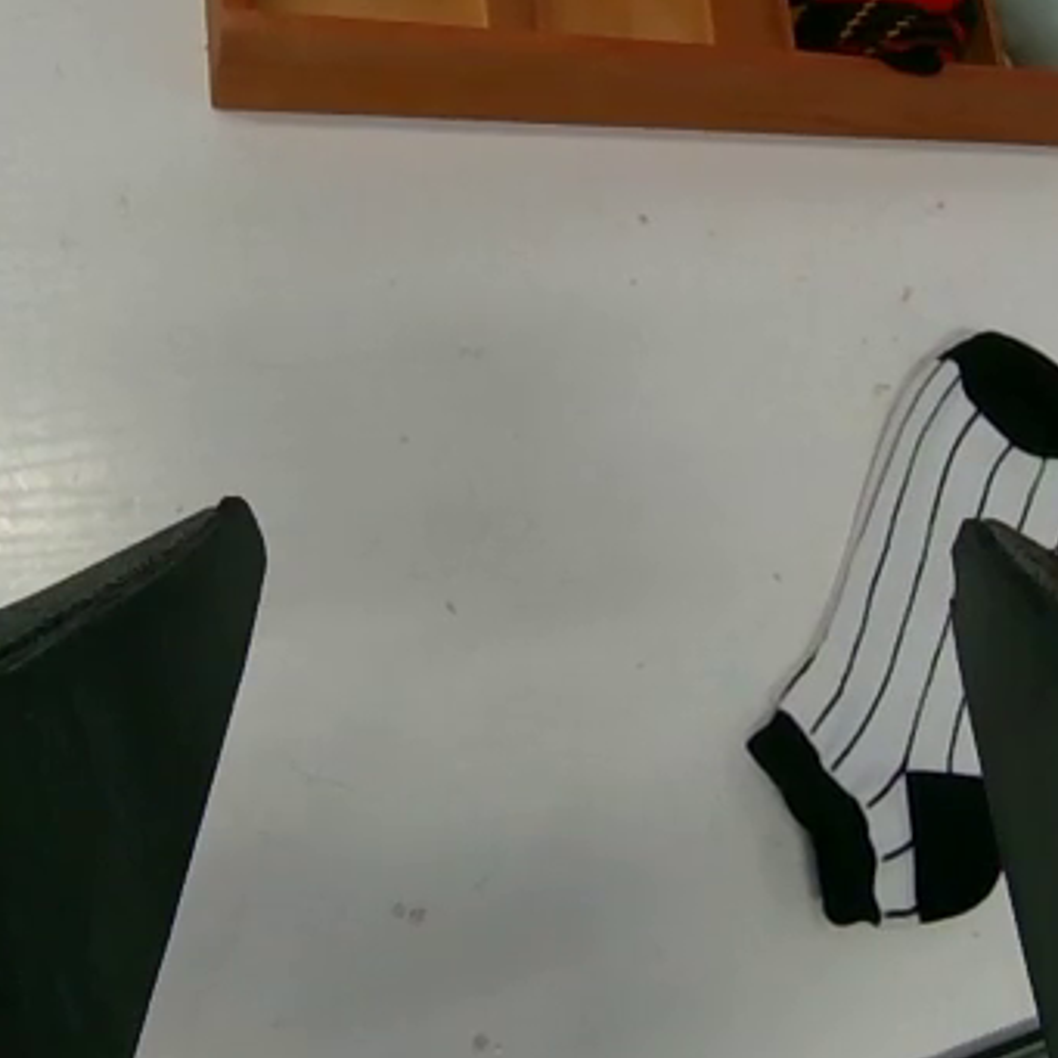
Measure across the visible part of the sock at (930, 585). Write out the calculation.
True size ≈ 20.0 cm
Edges: (845, 922), (994, 335)
Size in the image = √((994 - 845)² + (922 - 335)²) = 606 px
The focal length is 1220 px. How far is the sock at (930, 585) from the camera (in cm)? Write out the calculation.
Distance from the camera = focal length × true size / size in the image = 1220 × 20.0 / 606 = 40.3 cm
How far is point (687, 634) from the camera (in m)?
0.38
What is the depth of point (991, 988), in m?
0.40
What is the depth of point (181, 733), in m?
0.13
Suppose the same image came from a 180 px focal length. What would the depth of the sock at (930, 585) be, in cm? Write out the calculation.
Distance from the camera = focal length × true size / size in the image = 180 × 20.0 / 606 = 5.9 cm
